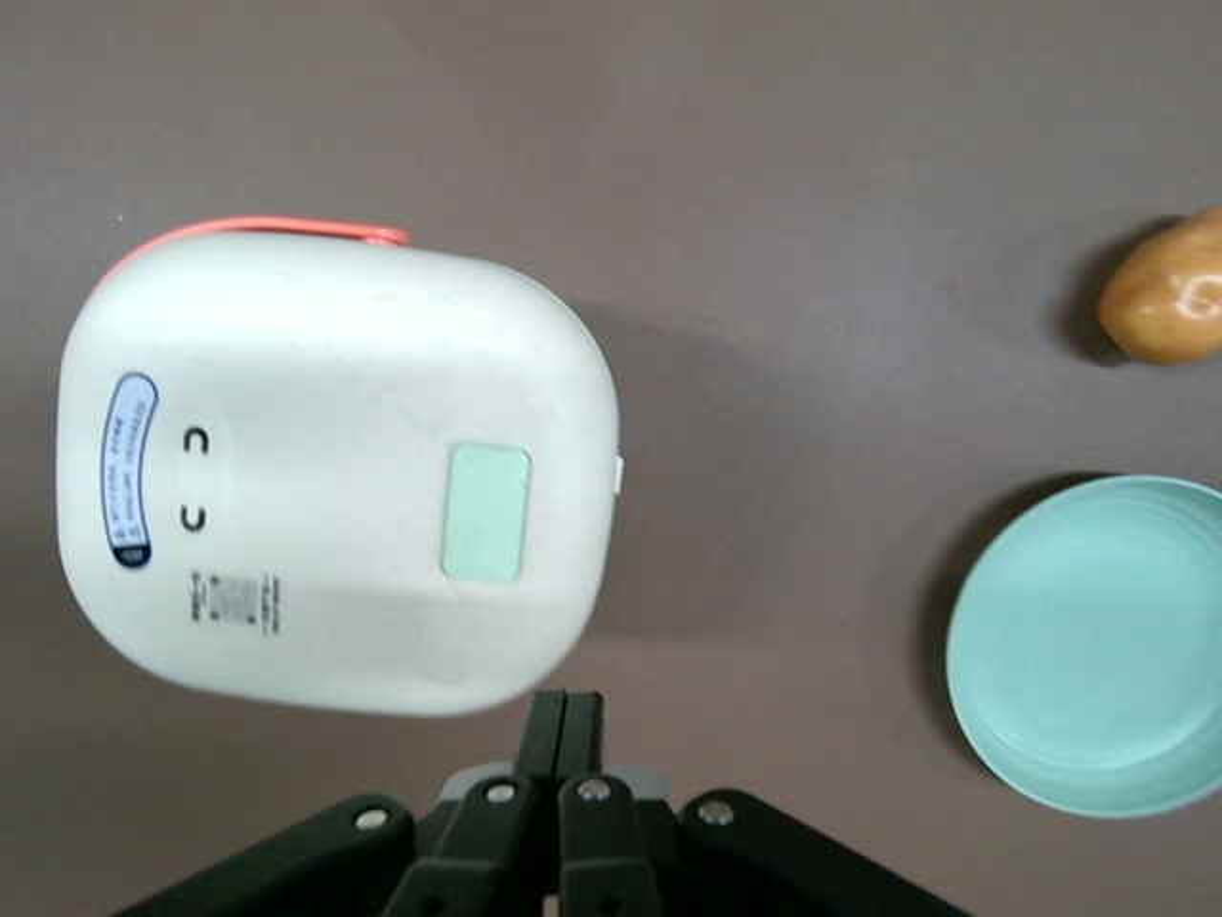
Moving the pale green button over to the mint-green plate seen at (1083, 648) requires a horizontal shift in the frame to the right.
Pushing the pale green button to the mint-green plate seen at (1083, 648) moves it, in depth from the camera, farther
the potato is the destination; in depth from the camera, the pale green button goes farther
